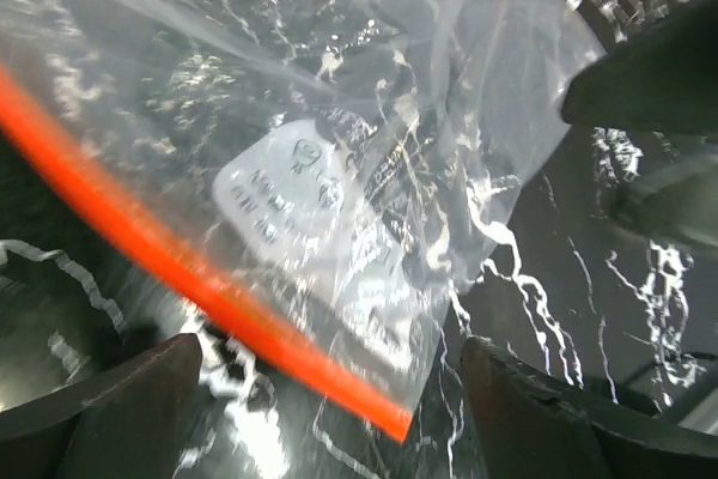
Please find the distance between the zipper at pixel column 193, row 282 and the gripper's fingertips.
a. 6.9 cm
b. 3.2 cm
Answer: a. 6.9 cm
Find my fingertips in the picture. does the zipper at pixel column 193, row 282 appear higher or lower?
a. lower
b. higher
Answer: b. higher
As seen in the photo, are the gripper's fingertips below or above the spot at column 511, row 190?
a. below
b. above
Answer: a. below
